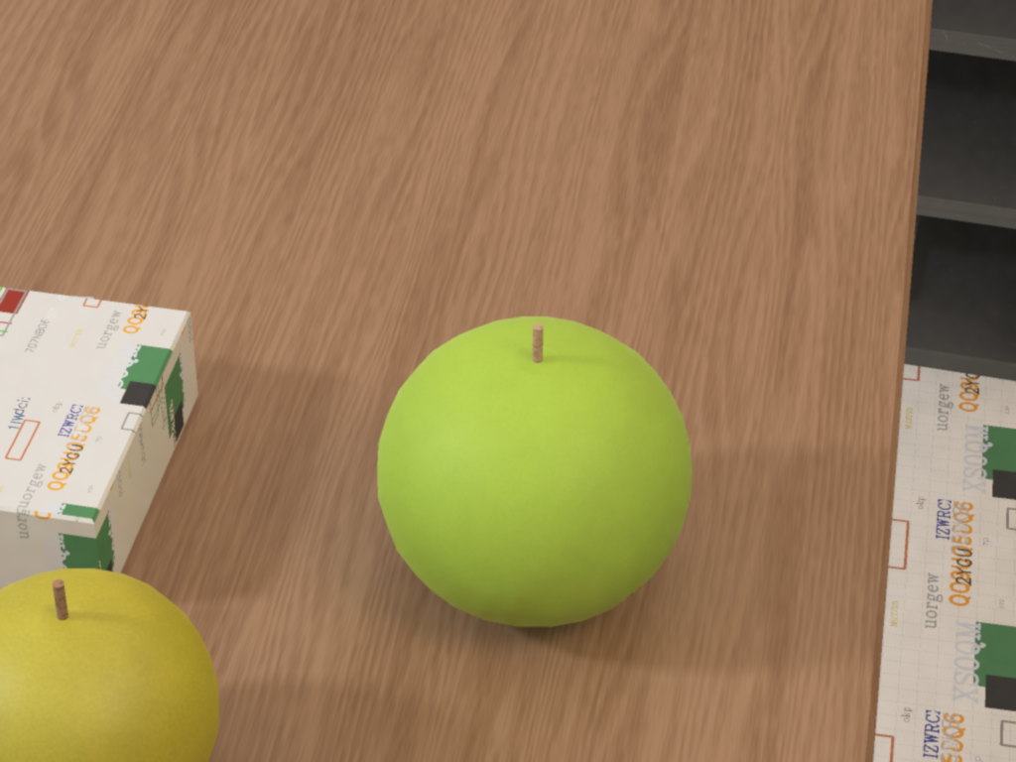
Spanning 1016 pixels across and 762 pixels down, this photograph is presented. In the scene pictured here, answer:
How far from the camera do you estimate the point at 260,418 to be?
2.278ft

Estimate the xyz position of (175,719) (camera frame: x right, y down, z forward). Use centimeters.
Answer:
(-7.3, 7.4, 55.3)

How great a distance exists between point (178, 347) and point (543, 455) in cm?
13.1

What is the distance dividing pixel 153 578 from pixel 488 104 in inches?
9.12

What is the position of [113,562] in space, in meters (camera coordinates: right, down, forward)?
(-0.099, 0.046, 0.639)

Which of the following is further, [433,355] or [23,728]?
[433,355]

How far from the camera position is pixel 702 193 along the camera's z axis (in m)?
0.776

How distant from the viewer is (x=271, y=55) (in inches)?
32.76

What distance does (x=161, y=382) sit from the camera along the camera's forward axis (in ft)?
2.170

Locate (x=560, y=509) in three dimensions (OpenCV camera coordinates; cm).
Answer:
(1.2, 3.0, 58.9)

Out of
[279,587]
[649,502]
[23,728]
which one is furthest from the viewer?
[279,587]

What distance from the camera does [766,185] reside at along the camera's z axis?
78.0cm

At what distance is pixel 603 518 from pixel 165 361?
0.139 meters

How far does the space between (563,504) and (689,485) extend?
0.140ft

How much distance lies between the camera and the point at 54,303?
2.239 ft

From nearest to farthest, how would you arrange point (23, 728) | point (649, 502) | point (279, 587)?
point (23, 728) < point (649, 502) < point (279, 587)

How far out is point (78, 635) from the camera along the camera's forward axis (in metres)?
0.550

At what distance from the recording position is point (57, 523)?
621mm

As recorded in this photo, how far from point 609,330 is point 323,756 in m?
0.177

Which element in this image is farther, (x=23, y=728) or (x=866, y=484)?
(x=866, y=484)

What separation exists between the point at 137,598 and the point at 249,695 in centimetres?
6.3

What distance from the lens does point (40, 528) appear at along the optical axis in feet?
2.044

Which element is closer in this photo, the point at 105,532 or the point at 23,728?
the point at 23,728
